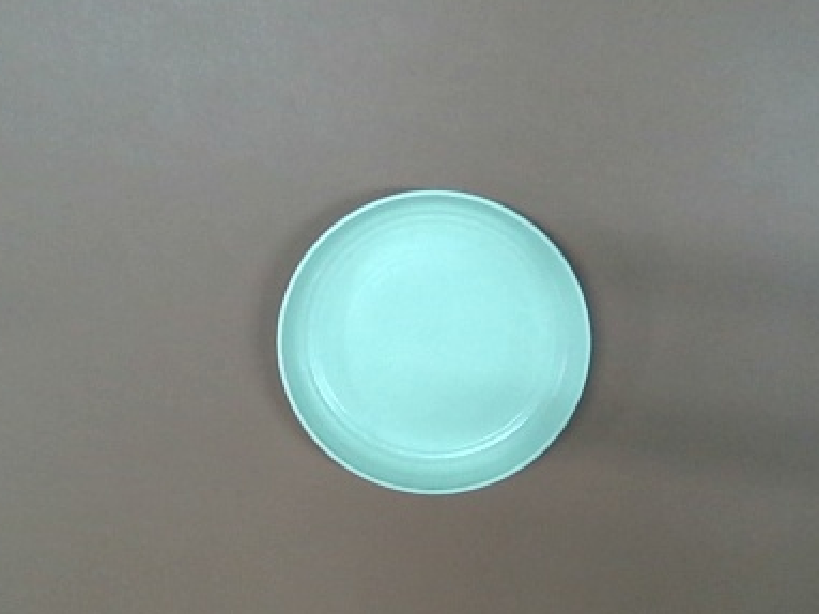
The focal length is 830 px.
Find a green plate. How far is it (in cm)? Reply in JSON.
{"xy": [435, 319], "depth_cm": 54.6}
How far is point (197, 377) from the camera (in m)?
0.564
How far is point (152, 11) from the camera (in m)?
0.503
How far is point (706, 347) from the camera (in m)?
0.551
